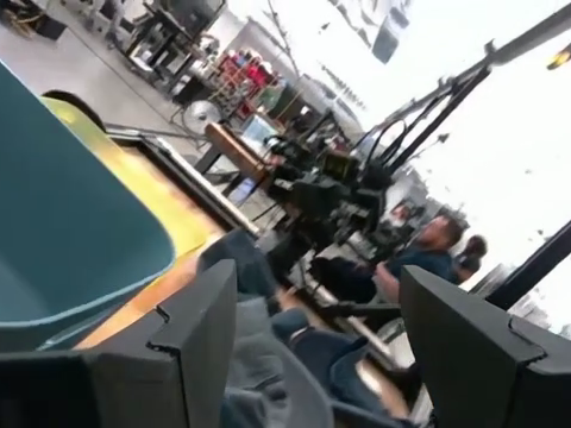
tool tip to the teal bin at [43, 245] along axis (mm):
204
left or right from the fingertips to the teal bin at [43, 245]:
left
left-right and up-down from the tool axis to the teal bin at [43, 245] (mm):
231 left, 79 down
